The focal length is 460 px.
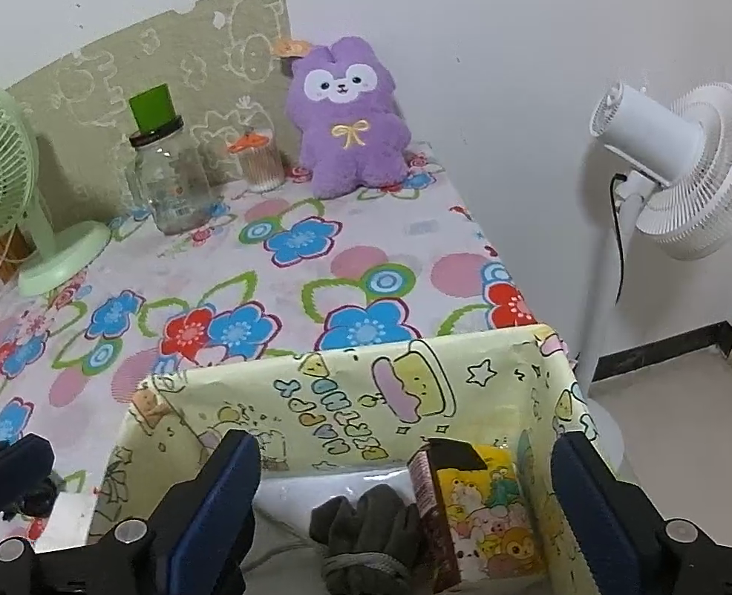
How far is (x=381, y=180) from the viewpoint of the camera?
54.1 centimetres

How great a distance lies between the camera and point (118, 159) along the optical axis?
625 millimetres

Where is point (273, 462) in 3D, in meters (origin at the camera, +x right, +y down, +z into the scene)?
(-0.050, 0.087, 0.230)

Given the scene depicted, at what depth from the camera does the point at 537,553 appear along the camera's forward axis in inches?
6.61

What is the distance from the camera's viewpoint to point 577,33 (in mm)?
573

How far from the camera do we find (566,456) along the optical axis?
0.314 ft

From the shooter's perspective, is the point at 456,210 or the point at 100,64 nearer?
the point at 456,210

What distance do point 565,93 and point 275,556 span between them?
730 mm

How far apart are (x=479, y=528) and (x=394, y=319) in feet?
0.667

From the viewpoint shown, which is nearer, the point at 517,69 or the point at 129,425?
the point at 129,425

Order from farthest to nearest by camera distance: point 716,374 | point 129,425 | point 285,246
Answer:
1. point 716,374
2. point 285,246
3. point 129,425

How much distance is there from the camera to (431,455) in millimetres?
202

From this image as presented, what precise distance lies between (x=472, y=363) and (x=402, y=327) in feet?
0.518

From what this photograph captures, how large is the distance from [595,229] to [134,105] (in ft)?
2.620

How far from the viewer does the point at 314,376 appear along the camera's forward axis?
0.197 metres

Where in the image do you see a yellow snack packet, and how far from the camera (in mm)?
[483,525], 174 mm

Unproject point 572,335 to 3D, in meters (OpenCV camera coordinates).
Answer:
(0.470, 0.084, 0.966)

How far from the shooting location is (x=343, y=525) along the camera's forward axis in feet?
0.626
